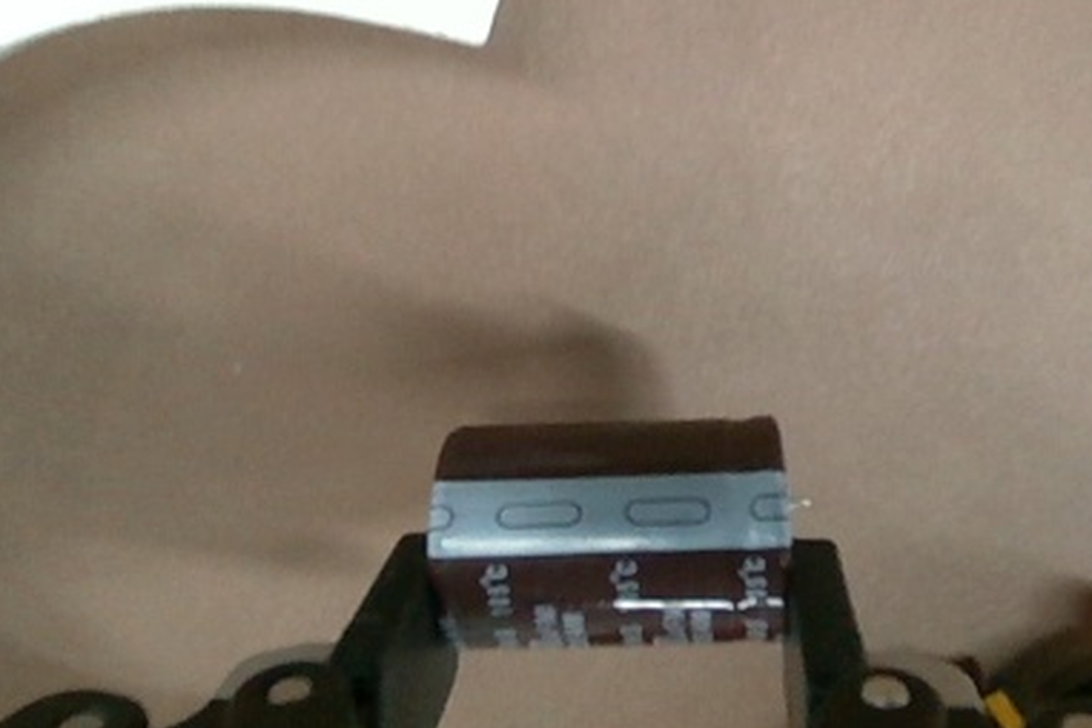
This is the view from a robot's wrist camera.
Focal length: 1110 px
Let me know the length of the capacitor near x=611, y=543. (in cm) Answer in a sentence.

The longest side of the capacitor near x=611, y=543 is approximately 4.6 centimetres.

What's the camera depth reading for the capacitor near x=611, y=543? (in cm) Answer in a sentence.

The distance between the camera and the capacitor near x=611, y=543 comes out to 13.8 centimetres.

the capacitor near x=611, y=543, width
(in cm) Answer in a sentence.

The width across the capacitor near x=611, y=543 works out to 2.9 centimetres.

